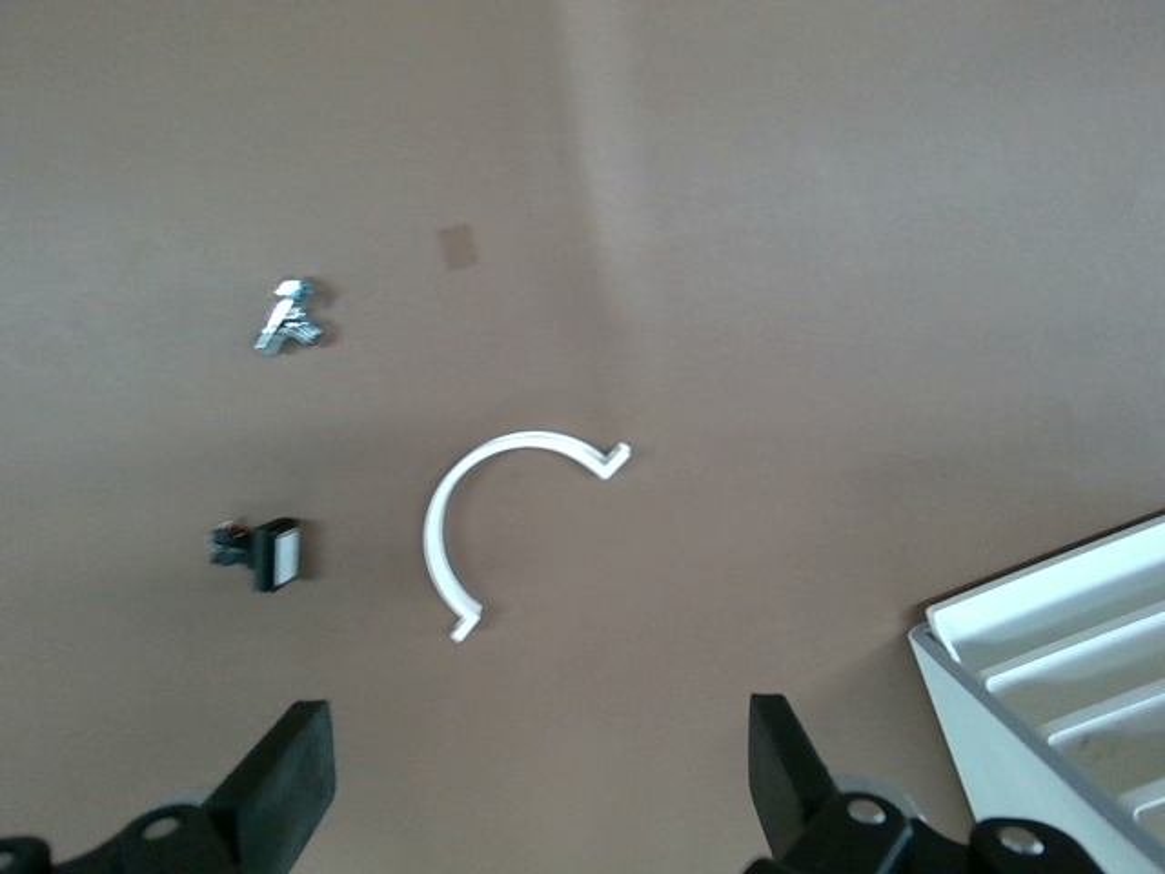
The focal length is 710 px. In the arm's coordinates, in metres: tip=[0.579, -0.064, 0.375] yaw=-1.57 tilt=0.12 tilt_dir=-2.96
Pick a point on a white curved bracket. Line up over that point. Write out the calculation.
White curved bracket: at (572, 447)
Where the gripper would land: (563, 425)
Offset right in the picture ≈ 0.006 m
Offset up in the picture ≈ -0.014 m
Picture right, in the arm's axes = (cos(yaw), sin(yaw)) = (cos(-1.57), sin(-1.57)) = (0.001, -1.000)
Picture up, in the arm's axes = (-sin(yaw), cos(yaw)) = (1.000, 0.001)
Move = offset right * picture right + offset up * picture up = 0.006 * (0.001, -1.000) + (-0.014) * (1.000, 0.001) = (-0.014, -0.006) m
New position = tip + move = (0.579, -0.064) + (-0.014, -0.006) = (0.565, -0.070) m
Distance to move = sqrt((-0.014)^2 + (-0.006)^2) = 0.015 m
Lined up before moving (within 0.02 m)? 0.015 < 0.02, so yes
